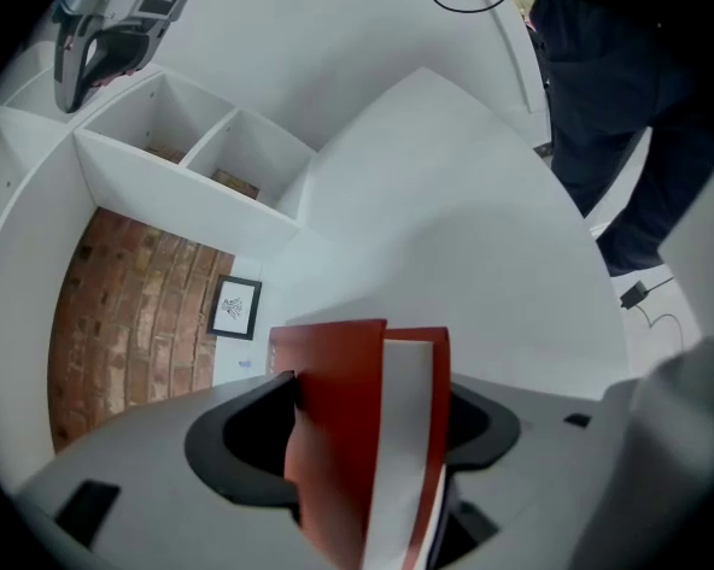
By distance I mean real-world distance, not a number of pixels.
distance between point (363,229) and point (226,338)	0.420 m.
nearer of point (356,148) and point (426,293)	Point (426,293).
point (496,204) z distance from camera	0.120 m.
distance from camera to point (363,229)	0.227 m.
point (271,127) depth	0.363 m.
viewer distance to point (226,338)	0.387 m.
